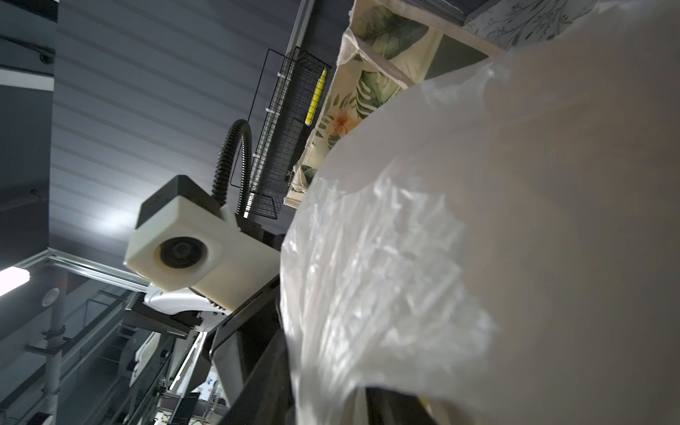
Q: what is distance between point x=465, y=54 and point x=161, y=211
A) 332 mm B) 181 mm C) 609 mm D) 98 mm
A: A
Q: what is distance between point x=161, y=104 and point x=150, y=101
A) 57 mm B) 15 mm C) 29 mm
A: C
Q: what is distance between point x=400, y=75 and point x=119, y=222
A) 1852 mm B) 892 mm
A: B
